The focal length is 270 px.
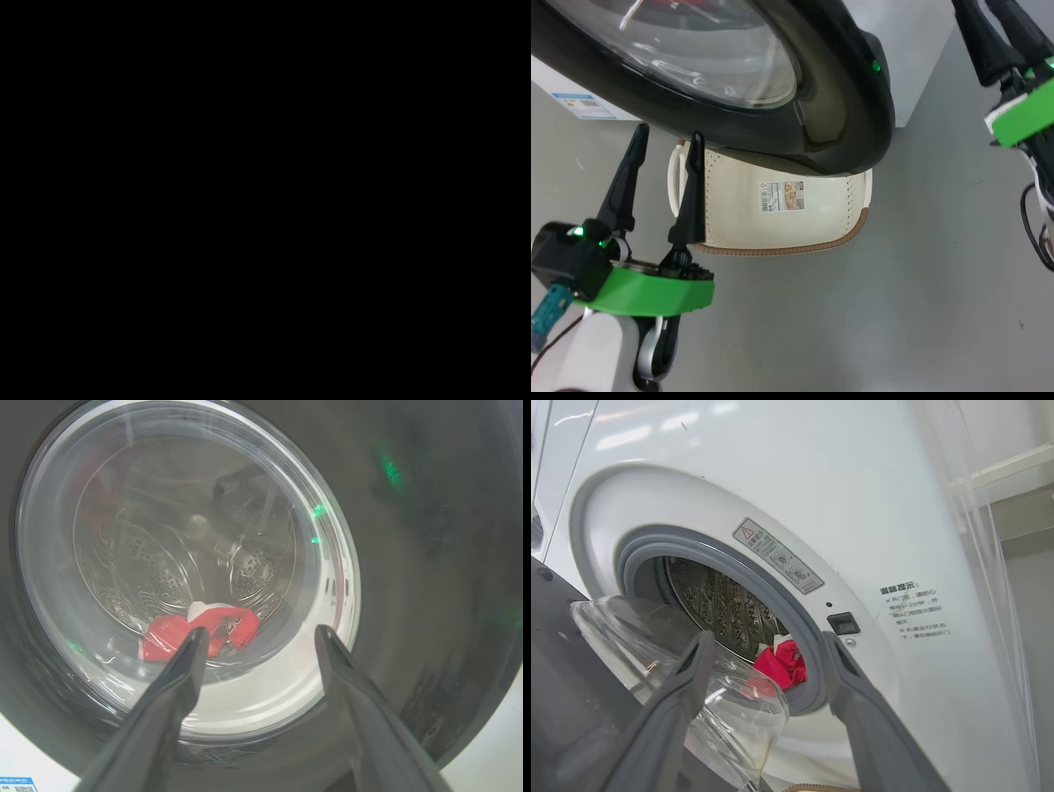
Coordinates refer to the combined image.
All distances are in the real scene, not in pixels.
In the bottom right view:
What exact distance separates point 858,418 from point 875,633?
0.150 meters

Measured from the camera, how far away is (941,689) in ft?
0.697

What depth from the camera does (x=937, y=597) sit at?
16.8 cm

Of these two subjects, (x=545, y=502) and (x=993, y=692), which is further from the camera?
(x=545, y=502)

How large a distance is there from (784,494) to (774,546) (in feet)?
0.180

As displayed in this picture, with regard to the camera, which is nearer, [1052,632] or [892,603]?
[892,603]

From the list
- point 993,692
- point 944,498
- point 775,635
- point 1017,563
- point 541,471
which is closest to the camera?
point 944,498

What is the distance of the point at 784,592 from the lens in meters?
0.248

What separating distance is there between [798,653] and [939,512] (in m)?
0.323

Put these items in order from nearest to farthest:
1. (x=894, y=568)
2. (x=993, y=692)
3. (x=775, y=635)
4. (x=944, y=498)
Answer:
(x=944, y=498)
(x=894, y=568)
(x=993, y=692)
(x=775, y=635)

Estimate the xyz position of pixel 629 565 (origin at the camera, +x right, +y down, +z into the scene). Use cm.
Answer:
(-20.8, -4.0, 32.0)

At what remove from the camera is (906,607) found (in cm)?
18.0

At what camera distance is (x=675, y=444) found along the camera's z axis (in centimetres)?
17.3

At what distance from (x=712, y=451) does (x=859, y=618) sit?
0.528 feet

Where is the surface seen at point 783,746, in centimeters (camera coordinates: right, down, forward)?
(-1.7, 26.8, 45.5)

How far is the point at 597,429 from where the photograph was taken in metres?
0.189

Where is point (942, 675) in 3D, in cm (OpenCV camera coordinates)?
(10.8, 5.8, 20.3)

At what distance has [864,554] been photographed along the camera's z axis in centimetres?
16.9

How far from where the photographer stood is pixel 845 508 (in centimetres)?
15.7

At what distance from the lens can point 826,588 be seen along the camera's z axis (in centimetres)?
22.1

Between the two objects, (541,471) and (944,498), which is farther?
(541,471)

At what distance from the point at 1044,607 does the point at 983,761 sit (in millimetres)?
628

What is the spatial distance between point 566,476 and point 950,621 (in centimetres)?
35.1
